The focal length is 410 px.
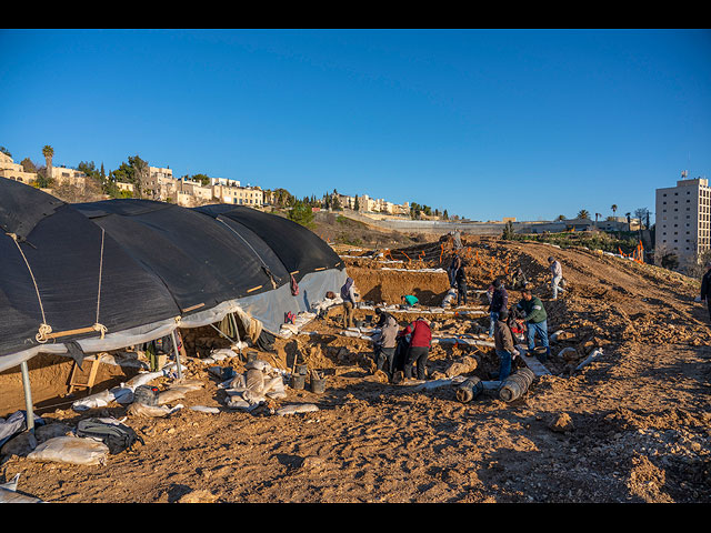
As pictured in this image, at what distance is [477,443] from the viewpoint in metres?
4.54

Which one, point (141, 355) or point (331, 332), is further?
point (331, 332)

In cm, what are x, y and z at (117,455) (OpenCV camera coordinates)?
(-255, 203, 436)

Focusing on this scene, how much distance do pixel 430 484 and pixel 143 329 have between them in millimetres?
4955

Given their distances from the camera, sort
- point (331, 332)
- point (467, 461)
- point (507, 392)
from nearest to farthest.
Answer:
1. point (467, 461)
2. point (507, 392)
3. point (331, 332)

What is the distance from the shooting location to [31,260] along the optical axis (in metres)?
5.87

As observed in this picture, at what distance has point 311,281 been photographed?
13.3 m

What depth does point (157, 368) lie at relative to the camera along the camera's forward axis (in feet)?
23.8

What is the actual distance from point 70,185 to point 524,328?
50233mm

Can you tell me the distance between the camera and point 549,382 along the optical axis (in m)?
6.62

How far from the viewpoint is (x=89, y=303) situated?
5.94 meters

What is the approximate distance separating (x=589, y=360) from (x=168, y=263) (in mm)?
8344

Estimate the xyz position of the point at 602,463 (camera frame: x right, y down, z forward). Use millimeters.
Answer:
(2391, 1907, 3938)

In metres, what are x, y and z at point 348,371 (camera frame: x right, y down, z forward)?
(-0.15, 2.19, 8.49)

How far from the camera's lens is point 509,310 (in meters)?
9.80

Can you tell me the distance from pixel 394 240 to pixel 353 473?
46.9 meters

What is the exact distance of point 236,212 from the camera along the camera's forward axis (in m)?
13.6

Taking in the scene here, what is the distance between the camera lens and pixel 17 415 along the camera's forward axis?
491 cm

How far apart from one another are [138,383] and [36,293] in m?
1.96

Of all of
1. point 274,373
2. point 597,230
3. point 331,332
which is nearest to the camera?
point 274,373

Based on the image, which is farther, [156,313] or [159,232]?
[159,232]

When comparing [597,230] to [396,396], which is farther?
[597,230]

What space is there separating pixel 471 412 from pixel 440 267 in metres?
13.8
